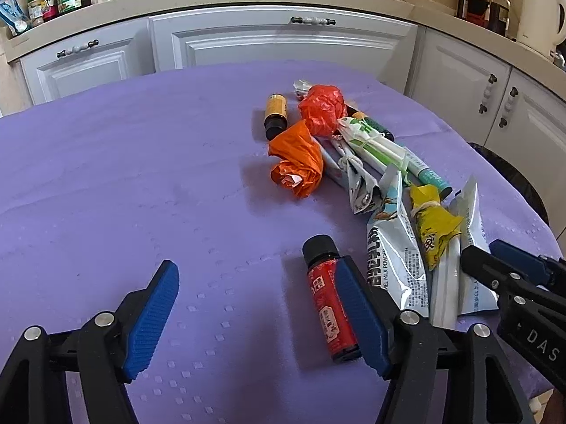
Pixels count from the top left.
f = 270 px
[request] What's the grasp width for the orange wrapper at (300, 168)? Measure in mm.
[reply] Roughly 42 mm
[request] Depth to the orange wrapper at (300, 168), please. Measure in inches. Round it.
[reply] Roughly 7 in
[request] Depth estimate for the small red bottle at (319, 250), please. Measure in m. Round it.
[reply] Roughly 0.14 m
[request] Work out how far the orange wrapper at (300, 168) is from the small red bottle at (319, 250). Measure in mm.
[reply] Roughly 64 mm
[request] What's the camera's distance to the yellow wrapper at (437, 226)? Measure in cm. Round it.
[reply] Roughly 15 cm
